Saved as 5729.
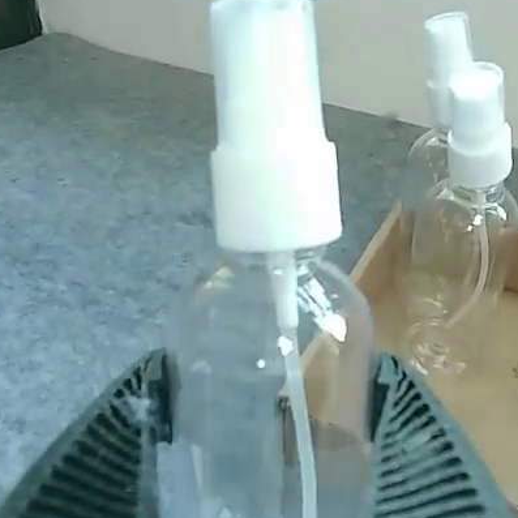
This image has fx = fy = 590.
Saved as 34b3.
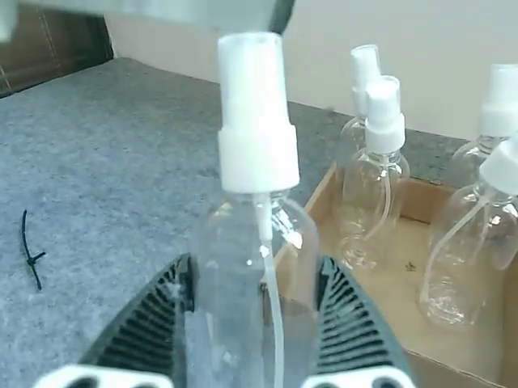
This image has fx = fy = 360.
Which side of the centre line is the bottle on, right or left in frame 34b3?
Right.
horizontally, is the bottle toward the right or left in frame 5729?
Right.
